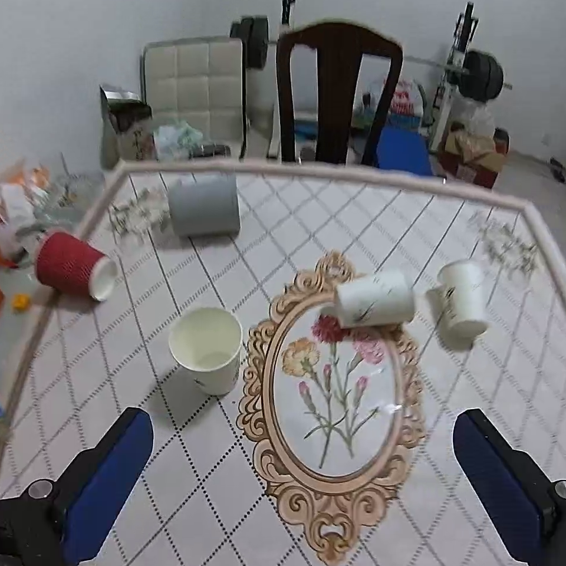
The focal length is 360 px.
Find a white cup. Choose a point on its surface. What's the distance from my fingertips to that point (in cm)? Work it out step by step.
Where the fingertips would meet: at (304, 408), depth ≈ 12.9 cm
White cup: at (204, 342), depth ≈ 36.3 cm
Ahead = object depth − fingertip depth = 36.3 − 12.9 = 23.4 cm
Right of the fingertips ≈ -10.0 cm
Down from the fingertips ≈ -0.1 cm
Straight-line distance = √(ahead² + right² + down²) = √(23.4² + (-10.0)² + (-0.1)²) = 25.4 cm
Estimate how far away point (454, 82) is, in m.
1.726
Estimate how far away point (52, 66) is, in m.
0.618
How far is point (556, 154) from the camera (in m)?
2.288
